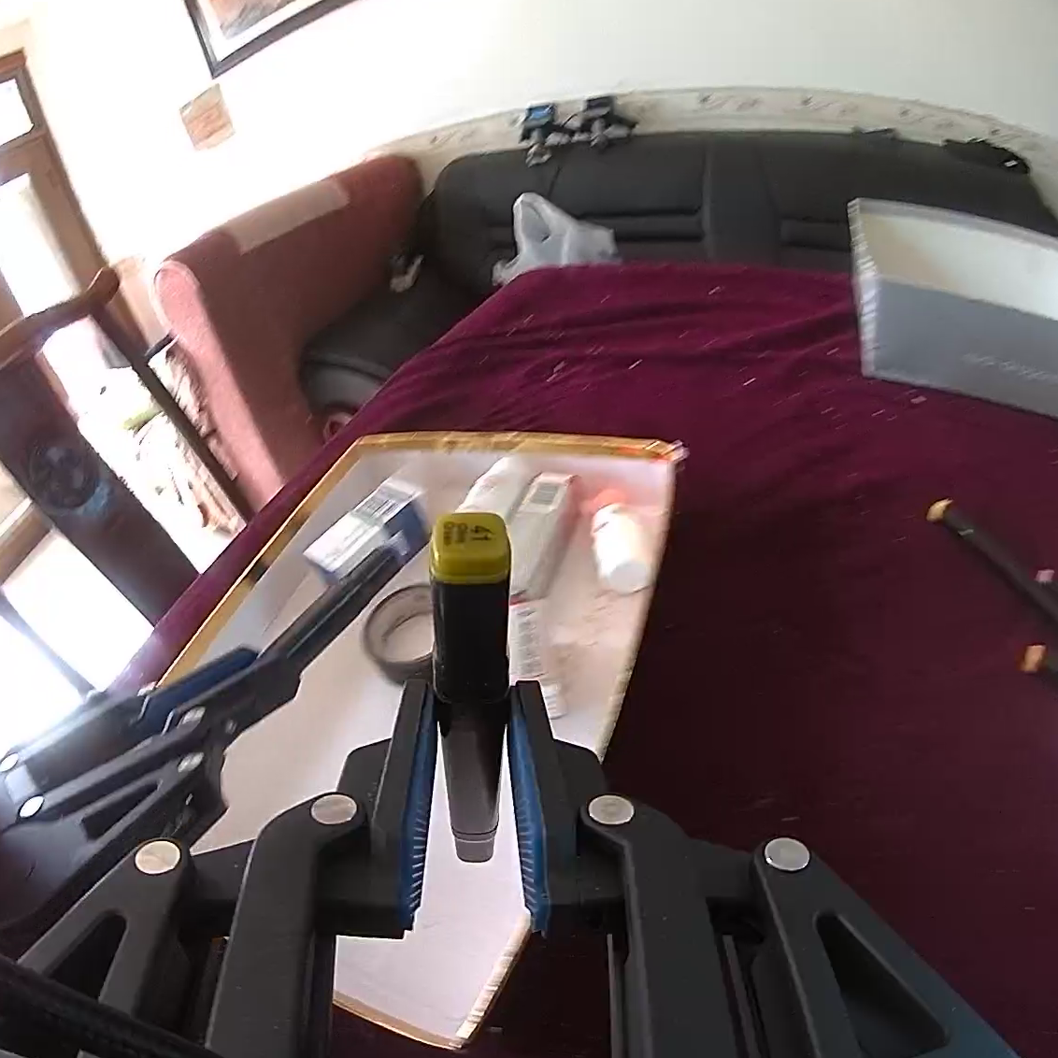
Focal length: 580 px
A robot ignoring depth compares the image sizes of the yellow cap at (467, 547) and the black tape roll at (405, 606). Would it underestimate or overestimate the true size of the yellow cap at (467, 547) relative to the black tape roll?
Overestimate
Measuring horizontal pixel position from the image's left edge, is the white bottle at (623, 564) farther from that edge than the black tape roll?
Yes
If a cord tied at the lens exactly reached the yellow cap at (467, 547), would it be too short for the white bottle at (623, 564)?
Yes
After rotating the image 360 degrees, is the white bottle at (623, 564) on the right or left of the black tape roll?
Right
